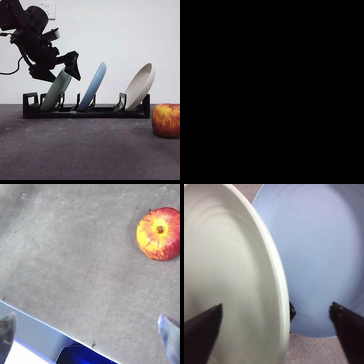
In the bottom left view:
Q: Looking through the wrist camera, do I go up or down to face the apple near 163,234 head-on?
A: Up.
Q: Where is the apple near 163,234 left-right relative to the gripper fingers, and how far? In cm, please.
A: 9.9 cm right.
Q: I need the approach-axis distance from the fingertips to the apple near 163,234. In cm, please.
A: 16.6 cm.
